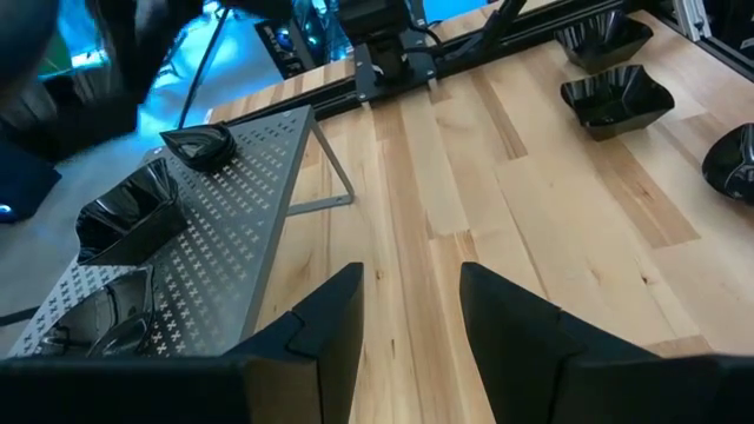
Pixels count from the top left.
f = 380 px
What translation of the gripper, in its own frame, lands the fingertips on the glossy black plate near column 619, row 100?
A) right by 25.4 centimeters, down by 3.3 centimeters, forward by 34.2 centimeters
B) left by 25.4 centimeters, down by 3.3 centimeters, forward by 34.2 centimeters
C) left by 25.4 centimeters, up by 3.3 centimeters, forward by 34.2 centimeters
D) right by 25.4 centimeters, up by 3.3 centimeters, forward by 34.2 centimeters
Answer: D)
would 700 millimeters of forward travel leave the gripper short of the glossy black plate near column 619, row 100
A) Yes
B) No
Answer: B)
